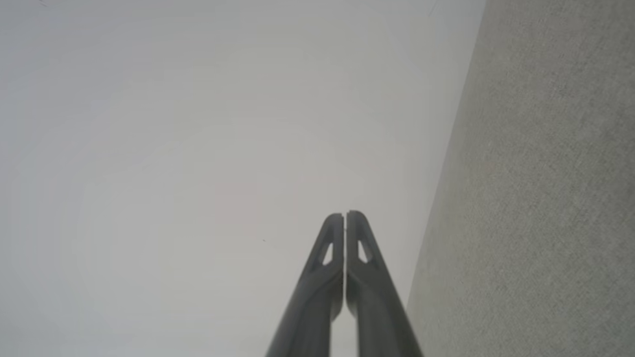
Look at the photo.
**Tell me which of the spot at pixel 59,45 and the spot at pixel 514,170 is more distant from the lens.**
the spot at pixel 59,45

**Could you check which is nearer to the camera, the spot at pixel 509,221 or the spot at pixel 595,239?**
the spot at pixel 595,239

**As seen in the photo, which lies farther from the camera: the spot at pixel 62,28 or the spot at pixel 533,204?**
the spot at pixel 62,28

